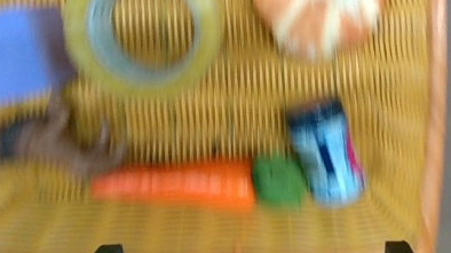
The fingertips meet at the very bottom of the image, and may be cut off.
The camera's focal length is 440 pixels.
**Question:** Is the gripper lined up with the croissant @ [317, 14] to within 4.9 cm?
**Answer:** no

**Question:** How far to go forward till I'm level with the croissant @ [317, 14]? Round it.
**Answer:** roughly 7 in

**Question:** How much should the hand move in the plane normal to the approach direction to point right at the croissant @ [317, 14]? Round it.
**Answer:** 1 in right; 4 in up

